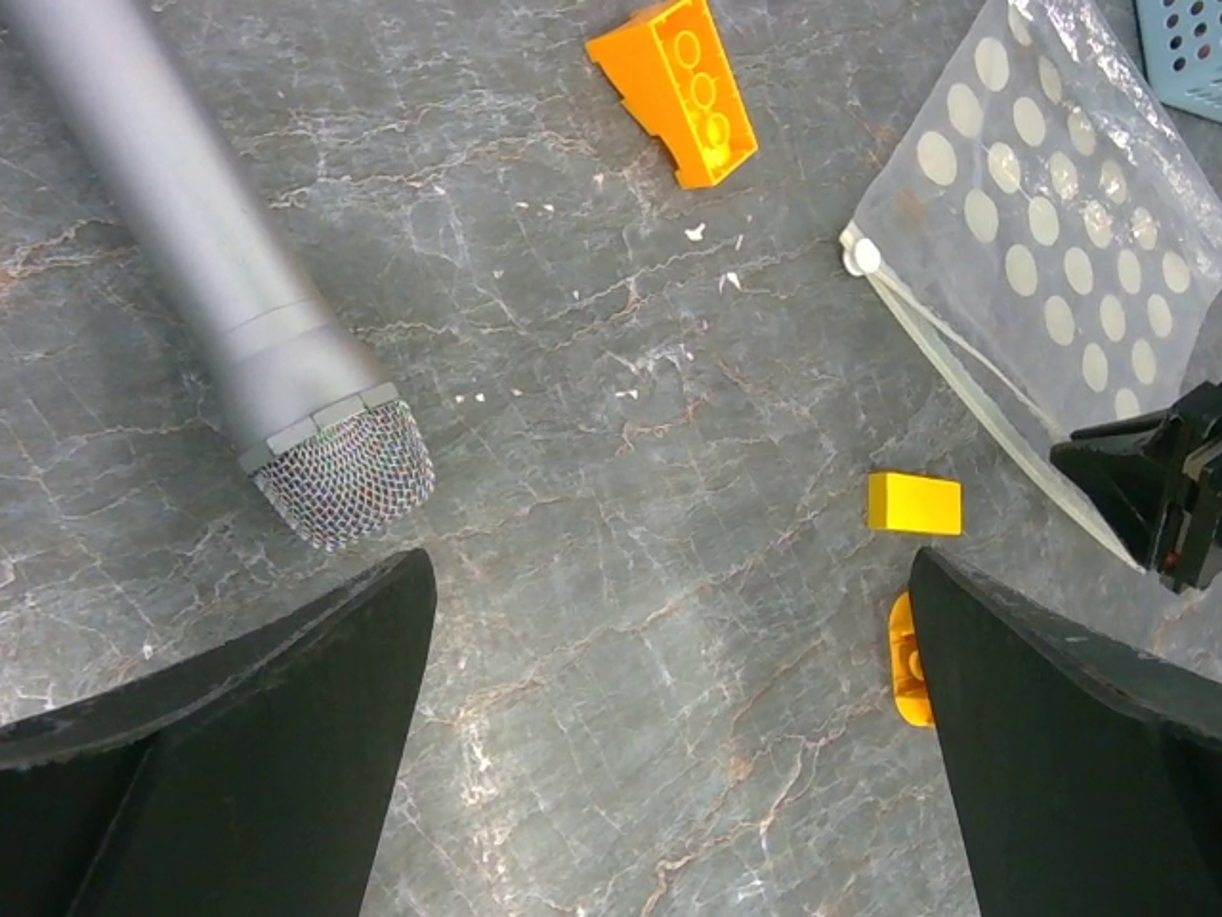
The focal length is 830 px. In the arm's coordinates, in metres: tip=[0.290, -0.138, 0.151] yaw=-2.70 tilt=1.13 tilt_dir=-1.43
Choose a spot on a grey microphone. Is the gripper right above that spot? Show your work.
Grey microphone: at (321, 430)
Spot straight below the gripper: (442, 578)
Offset right in the picture ≈ -0.046 m
Offset up in the picture ≈ 0.036 m
Picture right, in the arm's axes = (cos(yaw), sin(yaw)) = (cos(-2.70), sin(-2.70)) = (-0.904, -0.427)
Picture up, in the arm's axes = (-sin(yaw), cos(yaw)) = (0.427, -0.904)
Move = offset right * picture right + offset up * picture up = -0.046 * (-0.904, -0.427) + 0.036 * (0.427, -0.904) = (0.057, -0.013) m
Goal = tip + move = (0.290, -0.138) + (0.057, -0.013) = (0.347, -0.151) m
Length of the move = sqrt(0.057^2 + (-0.013)^2) = 0.058 m
Lined up (within 0.02 m)? 0.058 >= 0.02, so no
